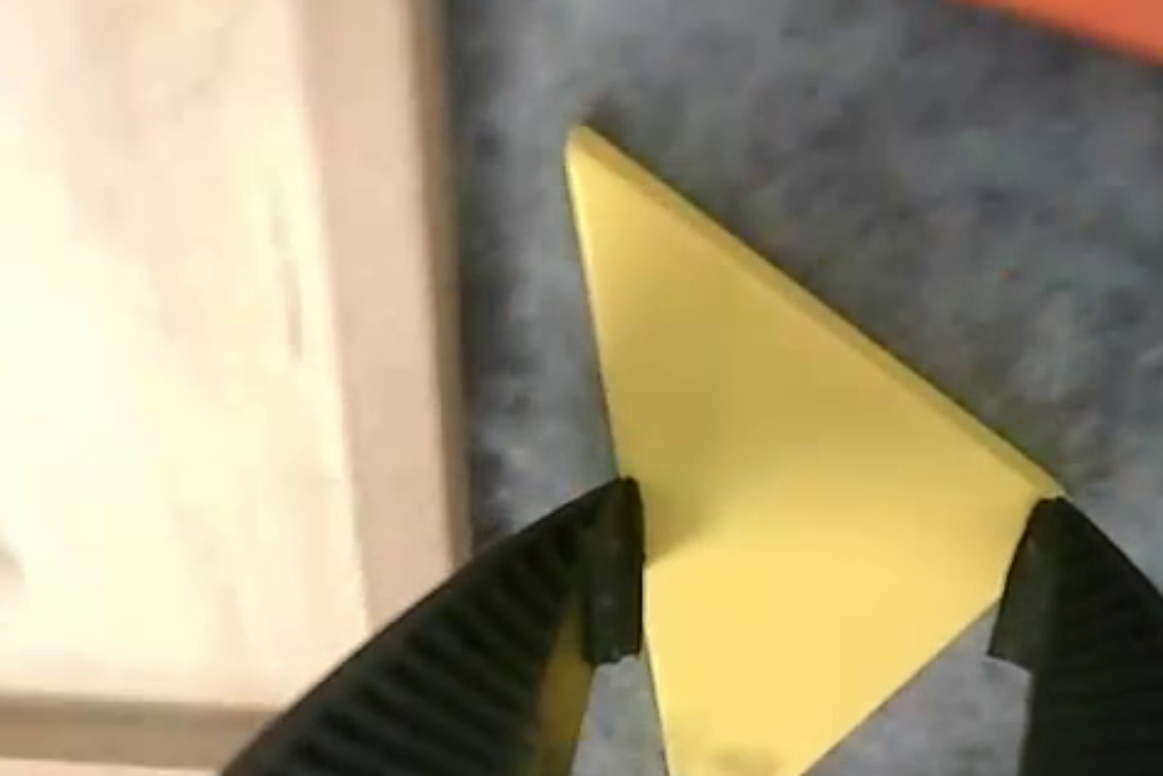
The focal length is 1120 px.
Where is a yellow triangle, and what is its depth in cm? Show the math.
Pixel: (834, 516)
Endpoints: (644, 495), (994, 436)
Apparent span = sqrt((994 - 644)^2 + (495 - 436)^2) = 355 px
Real span ≈ 3.7 cm
Distance from the camera = focal length * real span / apparent span = 1120 * 3.7 / 355 = 11.7 cm
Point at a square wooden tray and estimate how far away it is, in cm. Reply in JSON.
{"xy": [184, 479], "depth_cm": 12.6}
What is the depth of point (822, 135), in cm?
10.7
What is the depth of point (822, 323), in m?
0.109
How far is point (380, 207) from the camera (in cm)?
10.5
